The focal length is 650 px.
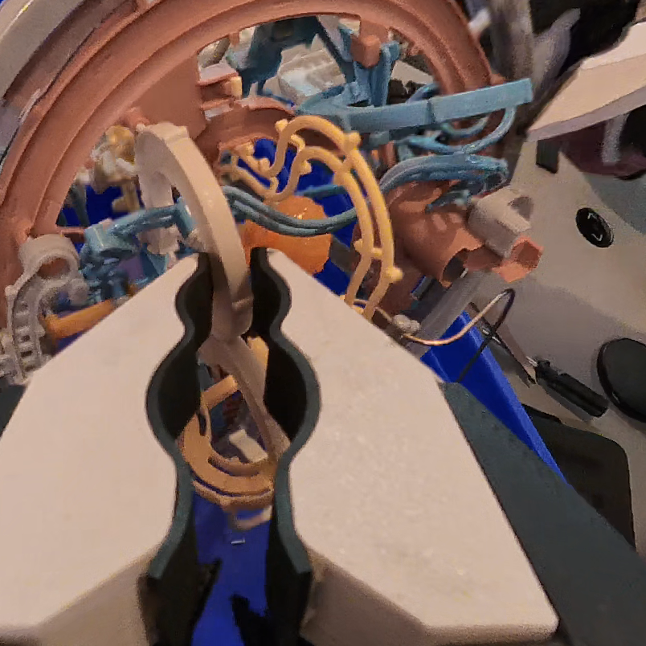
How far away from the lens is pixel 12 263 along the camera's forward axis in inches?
5.96

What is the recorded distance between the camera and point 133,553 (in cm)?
6.8

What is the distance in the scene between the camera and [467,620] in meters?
0.066

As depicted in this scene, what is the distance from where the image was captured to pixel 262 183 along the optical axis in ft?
0.577

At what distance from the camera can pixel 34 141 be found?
0.139m

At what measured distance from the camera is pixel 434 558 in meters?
0.072

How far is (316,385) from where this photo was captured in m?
0.095

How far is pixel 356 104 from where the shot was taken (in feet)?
0.597
